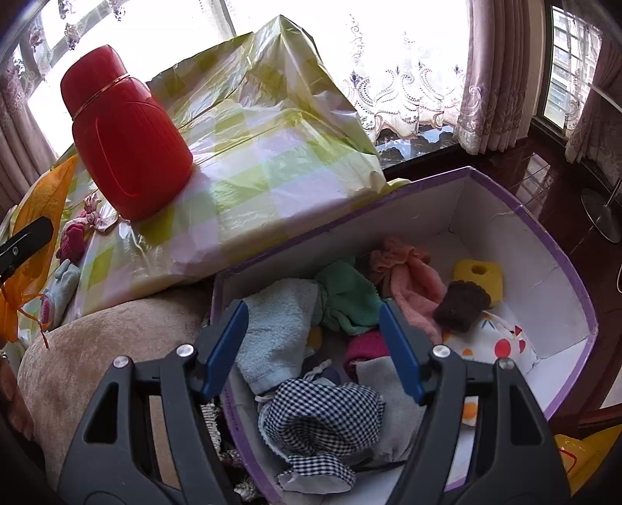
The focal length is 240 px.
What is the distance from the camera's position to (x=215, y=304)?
7.39 inches

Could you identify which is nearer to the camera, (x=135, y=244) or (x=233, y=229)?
(x=233, y=229)

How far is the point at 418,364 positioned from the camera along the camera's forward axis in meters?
0.071

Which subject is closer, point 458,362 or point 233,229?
point 458,362

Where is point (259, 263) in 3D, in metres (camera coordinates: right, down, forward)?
(-0.051, 0.020, 0.216)

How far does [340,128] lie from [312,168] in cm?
6.8

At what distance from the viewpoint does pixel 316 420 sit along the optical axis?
4.99 inches

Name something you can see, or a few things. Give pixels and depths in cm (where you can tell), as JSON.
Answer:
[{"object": "brown sponge", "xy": [461, 307], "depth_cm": 18.9}, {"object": "green cloth", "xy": [346, 303], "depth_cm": 23.2}, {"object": "yellow sponge", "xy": [478, 272], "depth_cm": 23.9}, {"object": "pink cloth", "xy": [408, 280], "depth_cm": 23.2}, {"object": "pale blue towel", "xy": [272, 334], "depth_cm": 17.8}, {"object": "beige cushion", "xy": [97, 350]}]

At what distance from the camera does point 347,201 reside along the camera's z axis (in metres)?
0.192

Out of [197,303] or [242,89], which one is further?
[242,89]

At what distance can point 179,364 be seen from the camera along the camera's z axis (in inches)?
2.57

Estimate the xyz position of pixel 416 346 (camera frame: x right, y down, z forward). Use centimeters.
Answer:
(4.0, 4.1, 8.1)

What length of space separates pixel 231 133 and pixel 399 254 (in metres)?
0.299

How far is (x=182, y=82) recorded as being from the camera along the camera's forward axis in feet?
1.530

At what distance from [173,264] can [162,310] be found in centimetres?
4.3

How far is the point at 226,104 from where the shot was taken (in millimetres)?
423

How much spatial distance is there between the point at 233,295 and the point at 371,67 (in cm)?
90.4

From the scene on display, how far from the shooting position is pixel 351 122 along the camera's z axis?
242 mm
